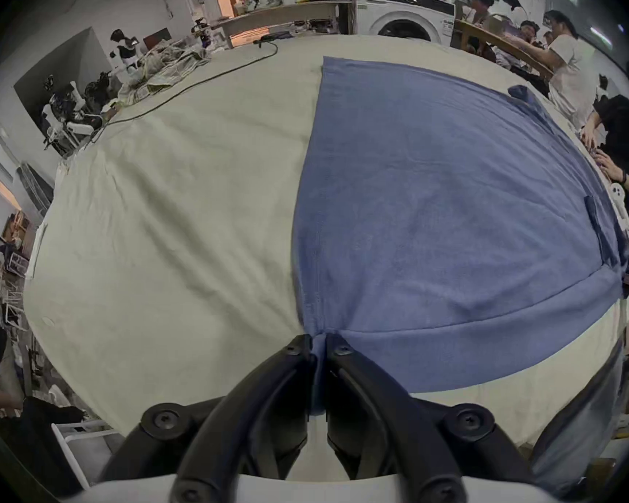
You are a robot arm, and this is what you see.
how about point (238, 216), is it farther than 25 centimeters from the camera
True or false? False
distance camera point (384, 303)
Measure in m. Point (384, 303) appears at a camera distance of 0.127 meters.
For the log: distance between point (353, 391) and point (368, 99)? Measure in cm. The direct distance between point (353, 391) and point (368, 99) works out to 28.8 centimeters.
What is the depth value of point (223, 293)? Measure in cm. Point (223, 293) lies at roughly 13.9 centimeters from the camera.
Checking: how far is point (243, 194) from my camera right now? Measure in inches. Point (243, 194) lies at roughly 6.4 inches from the camera.
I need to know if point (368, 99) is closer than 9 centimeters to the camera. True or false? False
